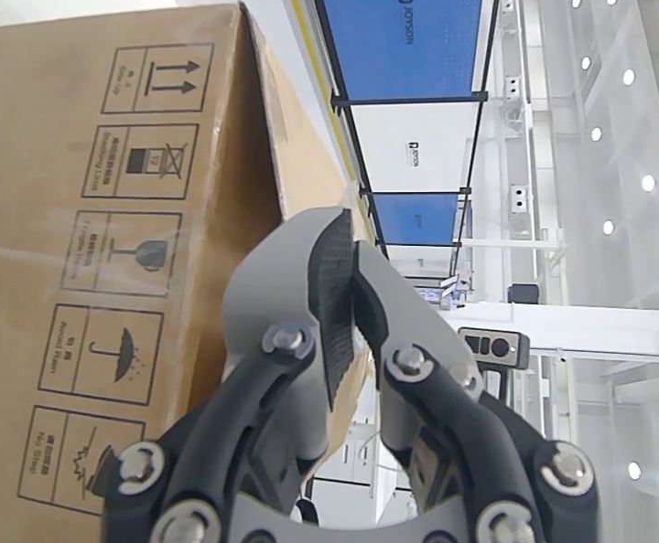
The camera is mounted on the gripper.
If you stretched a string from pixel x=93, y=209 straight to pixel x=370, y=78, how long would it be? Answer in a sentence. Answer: That's roughly 318.7 centimeters.
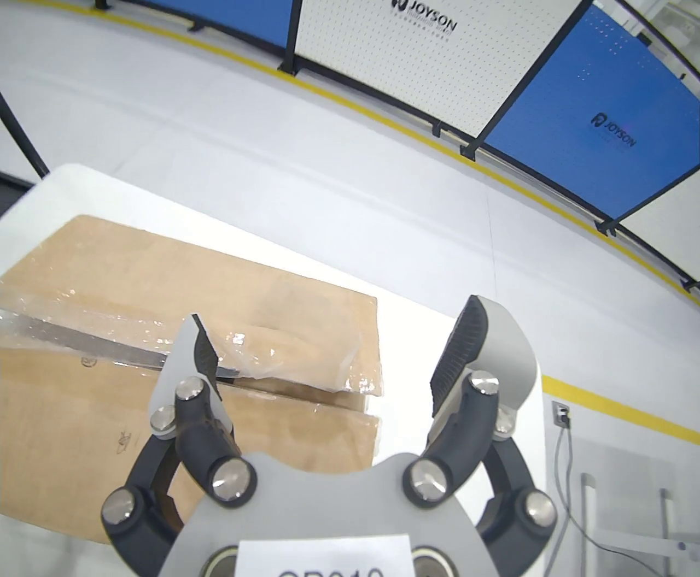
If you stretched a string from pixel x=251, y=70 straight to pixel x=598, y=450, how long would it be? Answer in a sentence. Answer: That's roughly 299.1 centimeters.
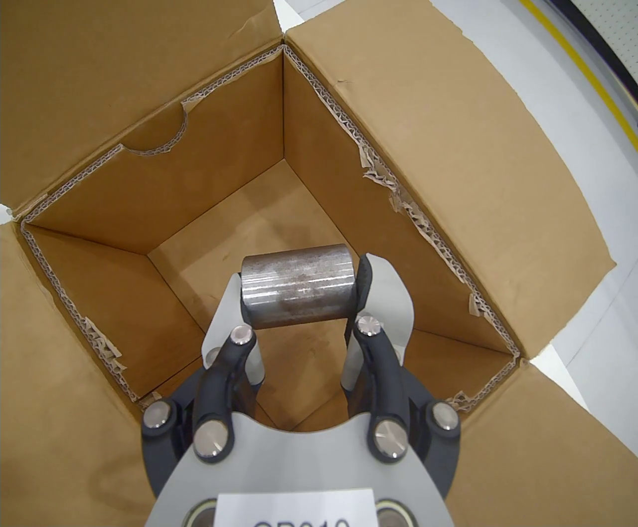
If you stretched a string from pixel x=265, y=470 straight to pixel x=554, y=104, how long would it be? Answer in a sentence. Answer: That's roughly 191.1 centimeters.
